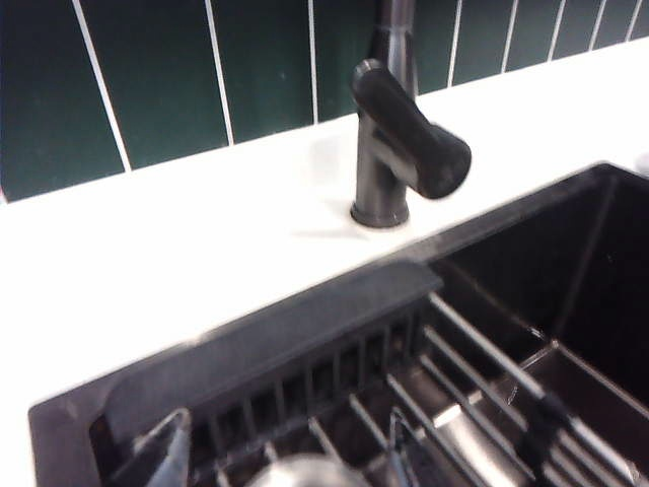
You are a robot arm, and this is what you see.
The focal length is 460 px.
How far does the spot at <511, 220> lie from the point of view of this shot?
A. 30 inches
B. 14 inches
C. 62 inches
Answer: B
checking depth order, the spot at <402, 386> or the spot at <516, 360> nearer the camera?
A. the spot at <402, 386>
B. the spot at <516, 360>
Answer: A
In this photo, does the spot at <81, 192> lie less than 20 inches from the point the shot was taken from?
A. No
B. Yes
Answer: B
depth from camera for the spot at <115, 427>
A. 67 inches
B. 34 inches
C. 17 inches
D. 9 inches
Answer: D
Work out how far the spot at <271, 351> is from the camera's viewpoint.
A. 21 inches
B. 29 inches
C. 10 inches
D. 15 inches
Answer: C
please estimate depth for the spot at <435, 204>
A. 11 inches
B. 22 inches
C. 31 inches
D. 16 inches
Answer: D
